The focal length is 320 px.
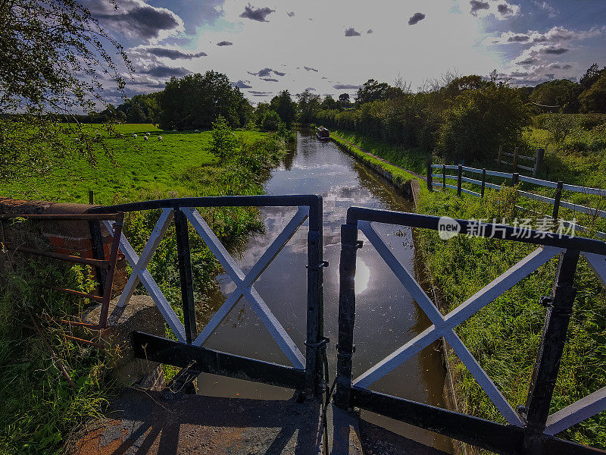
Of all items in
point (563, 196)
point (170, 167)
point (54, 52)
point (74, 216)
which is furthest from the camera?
point (170, 167)

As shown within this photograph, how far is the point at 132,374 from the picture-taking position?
2.92 metres

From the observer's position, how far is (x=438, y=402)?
446 cm

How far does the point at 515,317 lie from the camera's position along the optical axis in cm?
451

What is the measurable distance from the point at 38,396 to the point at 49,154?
12.2ft

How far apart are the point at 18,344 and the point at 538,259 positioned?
3.66 m

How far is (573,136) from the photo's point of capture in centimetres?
1688

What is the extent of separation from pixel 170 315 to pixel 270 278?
17.4 feet

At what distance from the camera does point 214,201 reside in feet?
7.61

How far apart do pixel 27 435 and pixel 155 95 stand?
7501 centimetres

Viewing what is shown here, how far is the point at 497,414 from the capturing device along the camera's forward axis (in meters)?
3.23

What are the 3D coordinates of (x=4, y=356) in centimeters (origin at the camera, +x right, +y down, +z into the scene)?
(-232, 100, 252)

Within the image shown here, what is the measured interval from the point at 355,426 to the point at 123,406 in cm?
166

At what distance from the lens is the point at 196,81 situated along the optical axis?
56.5 m

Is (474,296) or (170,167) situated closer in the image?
(474,296)

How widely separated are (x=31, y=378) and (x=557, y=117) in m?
26.1

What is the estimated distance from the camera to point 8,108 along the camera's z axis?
4051 mm

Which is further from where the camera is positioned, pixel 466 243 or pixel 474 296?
pixel 466 243

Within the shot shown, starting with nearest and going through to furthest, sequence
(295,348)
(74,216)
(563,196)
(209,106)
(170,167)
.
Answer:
(295,348) → (74,216) → (563,196) → (170,167) → (209,106)

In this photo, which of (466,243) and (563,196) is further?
(563,196)

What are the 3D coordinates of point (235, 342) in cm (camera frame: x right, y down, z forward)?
(-118, 203, 574)

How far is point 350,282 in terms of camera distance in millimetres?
1992

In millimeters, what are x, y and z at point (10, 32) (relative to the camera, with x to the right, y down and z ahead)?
(-3335, -2219, 3709)
